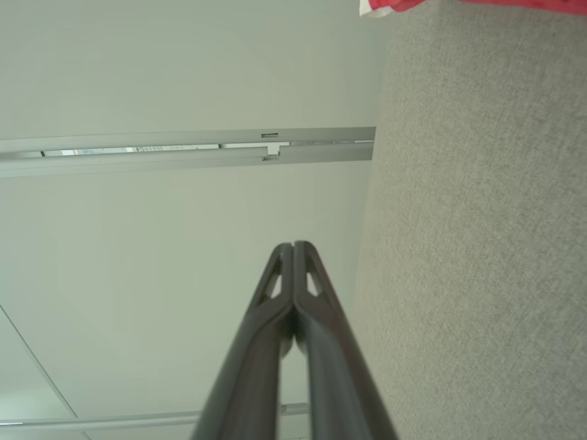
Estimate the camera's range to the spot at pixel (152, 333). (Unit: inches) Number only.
38.9

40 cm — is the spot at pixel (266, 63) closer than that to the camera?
no

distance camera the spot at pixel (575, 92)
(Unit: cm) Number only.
14.0

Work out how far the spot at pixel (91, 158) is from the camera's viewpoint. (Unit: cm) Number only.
68.9

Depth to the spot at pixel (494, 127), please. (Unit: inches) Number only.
7.4

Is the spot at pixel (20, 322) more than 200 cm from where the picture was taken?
no

